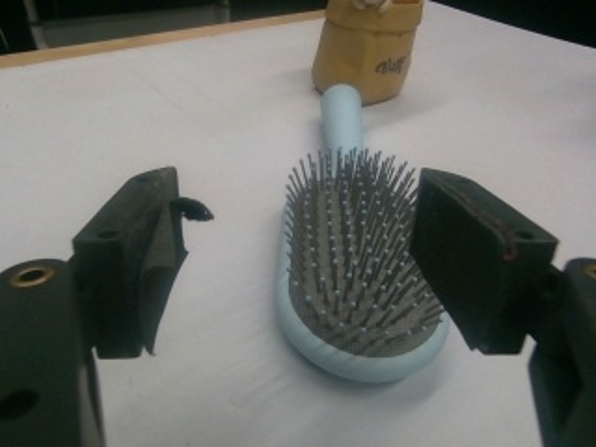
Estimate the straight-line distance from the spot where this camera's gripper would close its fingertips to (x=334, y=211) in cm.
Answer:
7.4

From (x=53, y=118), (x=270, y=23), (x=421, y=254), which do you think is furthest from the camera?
(x=270, y=23)

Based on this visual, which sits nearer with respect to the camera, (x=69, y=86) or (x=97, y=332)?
(x=97, y=332)

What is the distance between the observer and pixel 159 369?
0.497ft

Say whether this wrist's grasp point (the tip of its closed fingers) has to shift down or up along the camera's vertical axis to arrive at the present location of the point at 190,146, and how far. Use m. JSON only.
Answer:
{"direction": "up", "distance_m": 0.049}

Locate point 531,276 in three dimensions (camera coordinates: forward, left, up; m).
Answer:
(0.078, -0.044, -0.010)

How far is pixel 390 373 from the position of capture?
0.145m

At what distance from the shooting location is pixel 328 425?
0.469 ft

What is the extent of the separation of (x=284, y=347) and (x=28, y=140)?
22.7cm

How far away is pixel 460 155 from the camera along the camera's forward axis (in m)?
0.297

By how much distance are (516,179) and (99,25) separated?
169.6cm

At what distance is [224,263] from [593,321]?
0.155 meters

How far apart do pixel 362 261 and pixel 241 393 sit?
6.7 centimetres

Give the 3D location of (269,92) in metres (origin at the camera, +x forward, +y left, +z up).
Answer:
(0.354, 0.026, 0.115)

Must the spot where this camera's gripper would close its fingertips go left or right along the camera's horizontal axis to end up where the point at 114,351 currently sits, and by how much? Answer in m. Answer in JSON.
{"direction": "left", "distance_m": 0.035}

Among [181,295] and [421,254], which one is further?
[181,295]

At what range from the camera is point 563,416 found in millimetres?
67

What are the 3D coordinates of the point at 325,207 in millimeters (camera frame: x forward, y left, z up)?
(184, -12, 7)

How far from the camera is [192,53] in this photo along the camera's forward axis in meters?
0.416

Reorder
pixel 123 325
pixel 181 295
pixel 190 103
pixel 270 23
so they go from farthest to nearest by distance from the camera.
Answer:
pixel 270 23
pixel 190 103
pixel 181 295
pixel 123 325

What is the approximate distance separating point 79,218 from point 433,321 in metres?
0.180

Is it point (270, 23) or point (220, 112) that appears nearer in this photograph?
point (220, 112)

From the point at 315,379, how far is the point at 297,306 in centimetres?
2.9

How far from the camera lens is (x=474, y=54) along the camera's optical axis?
1.574ft

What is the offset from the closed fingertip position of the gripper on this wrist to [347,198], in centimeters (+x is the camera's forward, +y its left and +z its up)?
(7.6, -2.3, 0.7)

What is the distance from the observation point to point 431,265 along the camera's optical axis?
0.340ft

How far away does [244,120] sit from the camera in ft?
1.017
